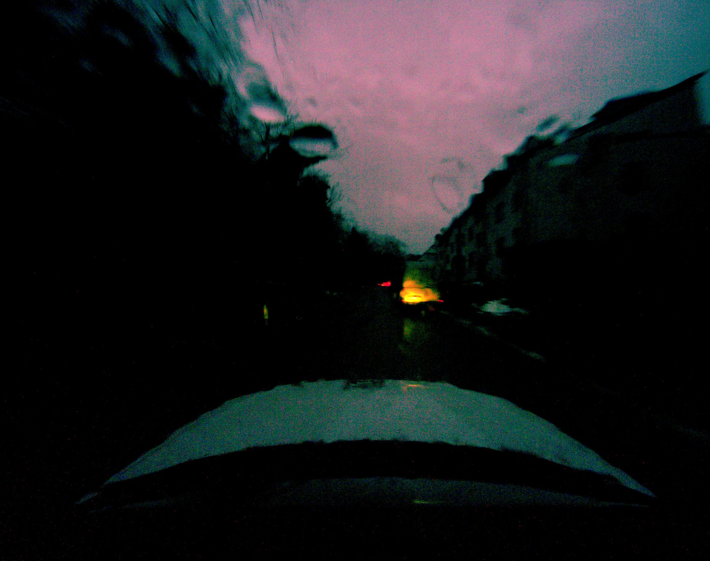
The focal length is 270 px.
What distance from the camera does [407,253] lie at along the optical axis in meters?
13.0

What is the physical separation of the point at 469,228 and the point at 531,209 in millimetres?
13725

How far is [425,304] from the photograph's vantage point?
1281 cm

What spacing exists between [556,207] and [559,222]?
95 centimetres

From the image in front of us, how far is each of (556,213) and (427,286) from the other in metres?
10.8

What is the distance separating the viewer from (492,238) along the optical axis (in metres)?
23.0

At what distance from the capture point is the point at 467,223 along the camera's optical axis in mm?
30069

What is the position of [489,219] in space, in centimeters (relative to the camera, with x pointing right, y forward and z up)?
(1152, 2356, 524)

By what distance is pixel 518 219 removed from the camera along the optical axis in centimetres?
1827

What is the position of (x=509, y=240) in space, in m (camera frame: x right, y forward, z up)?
(11.09, 19.72, 2.79)

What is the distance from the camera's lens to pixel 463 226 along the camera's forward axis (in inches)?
1251

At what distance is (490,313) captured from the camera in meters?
11.9

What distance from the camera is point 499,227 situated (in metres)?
21.5

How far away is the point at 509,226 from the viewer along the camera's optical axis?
19.7 meters

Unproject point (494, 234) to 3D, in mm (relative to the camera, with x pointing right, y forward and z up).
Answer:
(11380, 22455, 3690)
